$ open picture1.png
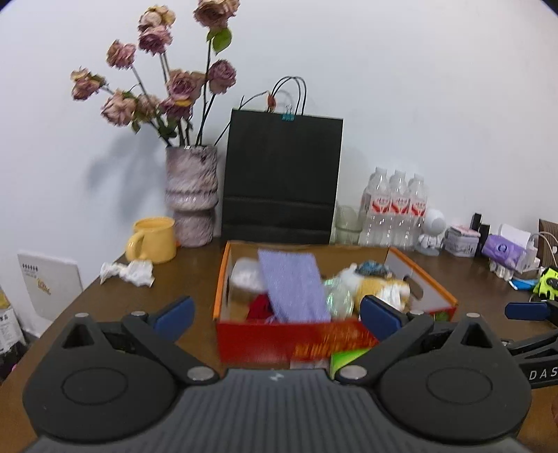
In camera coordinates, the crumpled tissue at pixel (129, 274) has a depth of 42.9 cm.
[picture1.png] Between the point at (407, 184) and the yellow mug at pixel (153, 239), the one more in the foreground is the yellow mug at pixel (153, 239).
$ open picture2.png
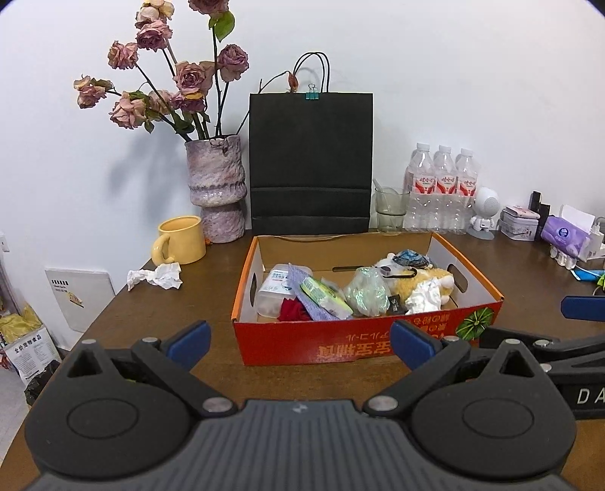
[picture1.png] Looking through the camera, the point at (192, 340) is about 31.7 cm away.
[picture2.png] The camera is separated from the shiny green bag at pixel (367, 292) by 36.4 cm.
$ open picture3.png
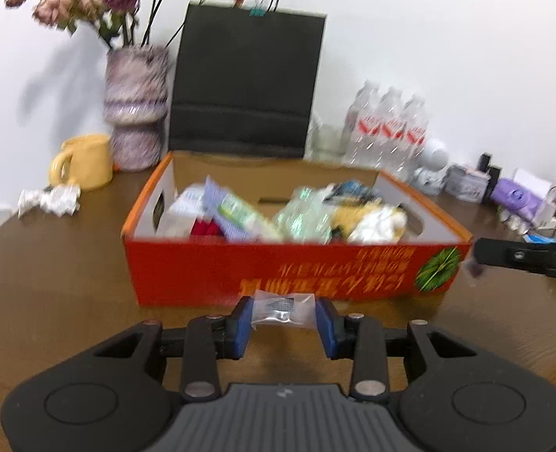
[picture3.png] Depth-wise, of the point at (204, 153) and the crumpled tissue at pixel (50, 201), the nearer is the crumpled tissue at pixel (50, 201).
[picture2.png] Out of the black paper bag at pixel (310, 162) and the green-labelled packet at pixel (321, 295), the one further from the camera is the black paper bag.
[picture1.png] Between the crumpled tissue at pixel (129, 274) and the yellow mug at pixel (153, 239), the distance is 9.6 cm.
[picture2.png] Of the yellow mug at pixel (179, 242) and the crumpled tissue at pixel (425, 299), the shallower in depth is the crumpled tissue.
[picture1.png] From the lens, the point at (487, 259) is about 68.2 cm away.
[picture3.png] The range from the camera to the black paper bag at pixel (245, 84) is 47.4 cm.
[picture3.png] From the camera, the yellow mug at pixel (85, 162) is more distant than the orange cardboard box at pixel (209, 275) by 18.2 cm.
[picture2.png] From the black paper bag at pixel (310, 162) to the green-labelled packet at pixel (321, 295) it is 32.8 cm.
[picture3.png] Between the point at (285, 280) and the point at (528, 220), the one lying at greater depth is the point at (528, 220).
